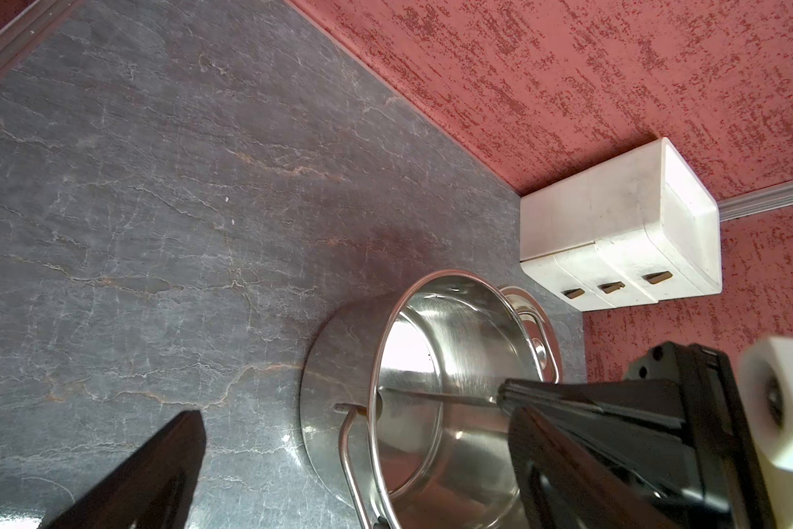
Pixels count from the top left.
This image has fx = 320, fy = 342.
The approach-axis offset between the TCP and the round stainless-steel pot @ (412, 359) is 0.304 meters.
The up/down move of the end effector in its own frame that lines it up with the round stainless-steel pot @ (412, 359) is 0.289 meters down.
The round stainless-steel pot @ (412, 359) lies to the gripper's right.
